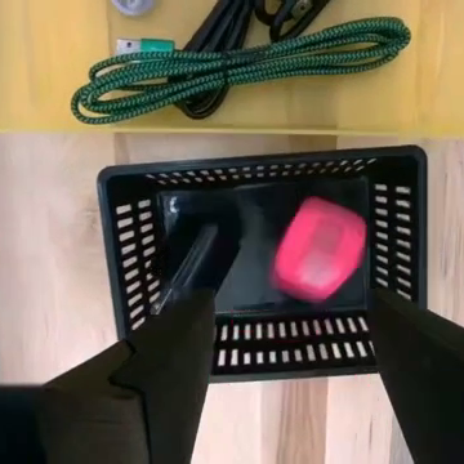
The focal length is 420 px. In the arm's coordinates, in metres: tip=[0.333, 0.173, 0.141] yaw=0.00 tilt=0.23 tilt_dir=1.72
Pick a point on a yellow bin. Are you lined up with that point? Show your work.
Yellow bin: pixel (14, 49)
Going straight down, the gripper lands at: (283, 243)
Gap right in the image: about -0.146 m
Gap up in the image: about 0.106 m
Image right, in the arm's axes = (cos(yaw), sin(yaw)) = (cos(0.00), sin(0.00)) = (1.000, 0.000)
Image up, in the arm's axes = (-sin(yaw), cos(yaw)) = (0.000, 1.000)
Move = gap right * image right + gap up * image up = -0.146 * (1.000, 0.000) + 0.106 * (0.000, 1.000) = (-0.146, 0.106) m
Target = tip + move = (0.333, 0.173) + (-0.146, 0.106) = (0.187, 0.279) m
Length of the move = sqrt((-0.146)^2 + 0.106^2) = 0.180 m
Lined up (within 0.02 m)? 0.180 >= 0.02, so no
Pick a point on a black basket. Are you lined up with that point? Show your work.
Black basket: pixel (286, 339)
Going straight down, the gripper lands at: (283, 243)
Gap right in the image: about 0.002 m
Gap up in the image: about -0.054 m
Image right, in the arm's axes = (cos(yaw), sin(yaw)) = (cos(0.00), sin(0.00)) = (1.000, 0.000)
Image up, in the arm's axes = (-sin(yaw), cos(yaw)) = (0.000, 1.000)
Move = gap right * image right + gap up * image up = 0.002 * (1.000, 0.000) + (-0.054) * (0.000, 1.000) = (0.002, -0.054) m
Target = tip + move = (0.333, 0.173) + (0.002, -0.054) = (0.335, 0.119) m
Length of the move = sqrt(0.002^2 + (-0.054)^2) = 0.054 m
Lined up (within 0.02 m)? 0.054 >= 0.02, so no
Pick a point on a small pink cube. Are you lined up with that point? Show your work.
Small pink cube: pixel (319, 259)
Going straight down, the gripper lands at: (283, 243)
Gap right in the image: about 0.018 m
Gap up in the image: about -0.007 m
Image right, in the arm's axes = (cos(yaw), sin(yaw)) = (cos(0.00), sin(0.00)) = (1.000, 0.000)
Image up, in the arm's axes = (-sin(yaw), cos(yaw)) = (0.000, 1.000)
Move = gap right * image right + gap up * image up = 0.018 * (1.000, 0.000) + (-0.007) * (0.000, 1.000) = (0.018, -0.007) m
Target = tip + move = (0.333, 0.173) + (0.018, -0.007) = (0.351, 0.166) m
Length of the move = sqrt(0.018^2 + (-0.007)^2) = 0.019 m
Lined up (within 0.02 m)? 0.019 < 0.02, so yes
